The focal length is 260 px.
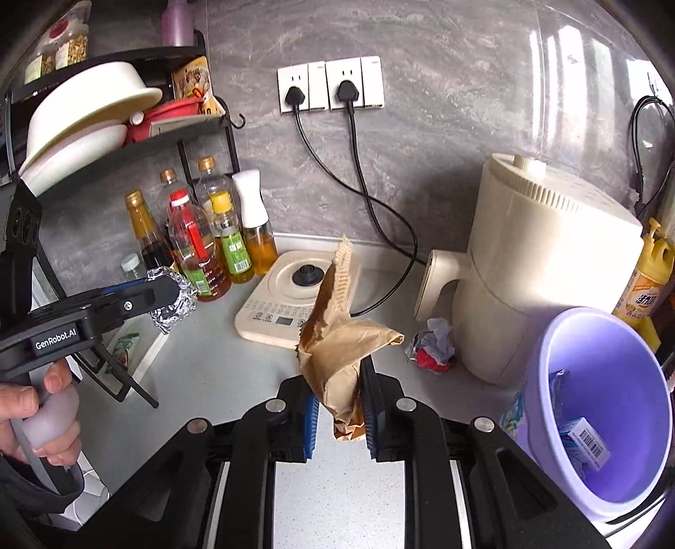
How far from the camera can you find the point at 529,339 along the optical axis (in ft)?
0.70

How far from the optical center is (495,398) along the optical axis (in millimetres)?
271

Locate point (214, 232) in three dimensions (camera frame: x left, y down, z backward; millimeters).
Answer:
(230, -107, -438)

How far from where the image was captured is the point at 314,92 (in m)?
0.33

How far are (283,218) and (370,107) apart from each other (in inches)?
11.21

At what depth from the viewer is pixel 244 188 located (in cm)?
40.8

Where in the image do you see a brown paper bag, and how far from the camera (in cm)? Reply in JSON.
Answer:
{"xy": [342, 351], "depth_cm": 9.5}

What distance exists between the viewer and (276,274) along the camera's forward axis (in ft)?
1.54

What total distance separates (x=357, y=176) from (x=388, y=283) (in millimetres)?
199

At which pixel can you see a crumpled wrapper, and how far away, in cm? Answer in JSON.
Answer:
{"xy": [433, 346], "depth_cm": 30.0}

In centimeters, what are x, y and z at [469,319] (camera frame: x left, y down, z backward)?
(-16.1, 3.6, -28.5)

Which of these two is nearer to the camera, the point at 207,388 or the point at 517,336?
the point at 517,336

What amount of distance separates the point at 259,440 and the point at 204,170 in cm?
49.0

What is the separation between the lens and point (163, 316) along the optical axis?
0.14 metres

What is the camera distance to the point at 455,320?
1.115 feet

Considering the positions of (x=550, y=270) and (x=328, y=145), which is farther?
(x=328, y=145)

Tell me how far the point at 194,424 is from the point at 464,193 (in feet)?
1.45

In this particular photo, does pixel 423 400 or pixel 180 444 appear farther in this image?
pixel 423 400

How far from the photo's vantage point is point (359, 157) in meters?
0.39

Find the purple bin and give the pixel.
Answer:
[608,406]
